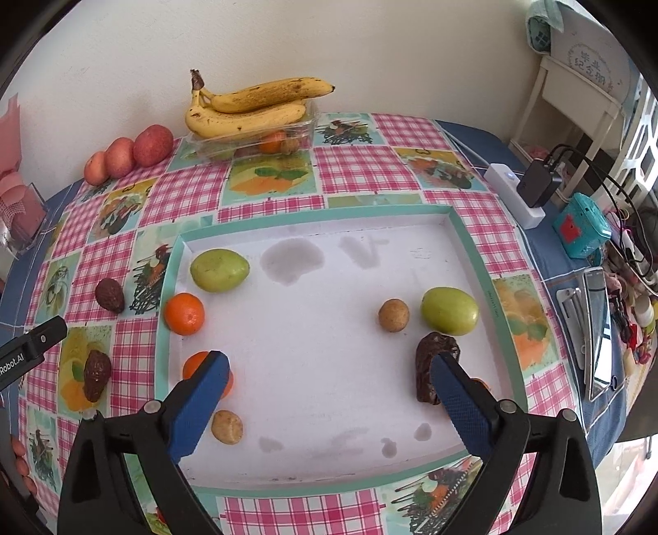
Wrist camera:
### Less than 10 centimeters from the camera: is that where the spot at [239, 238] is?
No

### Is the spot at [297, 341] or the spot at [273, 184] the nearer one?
The spot at [297, 341]

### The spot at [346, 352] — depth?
19.4 centimeters

